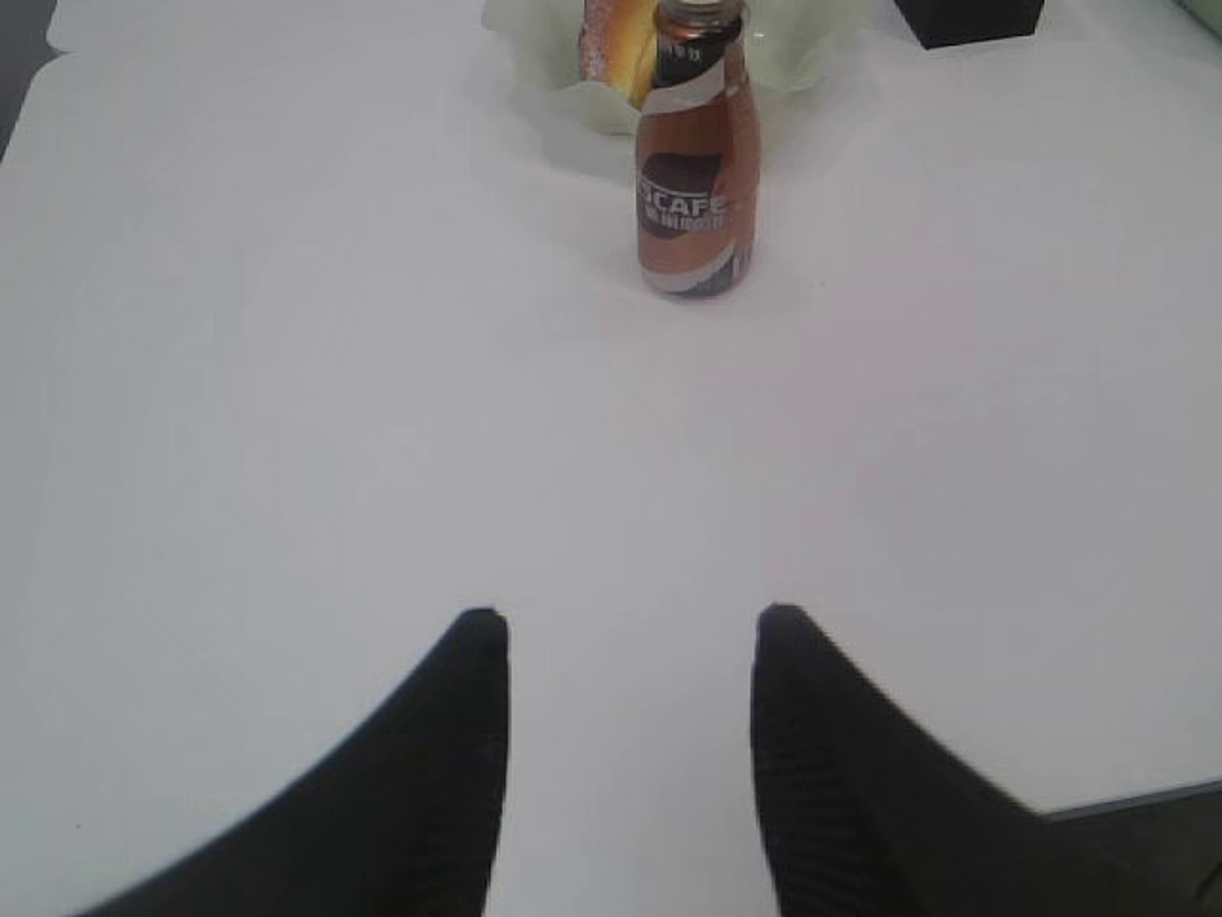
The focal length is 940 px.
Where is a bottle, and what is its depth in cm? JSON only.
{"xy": [697, 138], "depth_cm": 39.8}
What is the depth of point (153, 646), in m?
0.375
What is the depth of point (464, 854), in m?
0.095
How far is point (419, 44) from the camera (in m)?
0.619
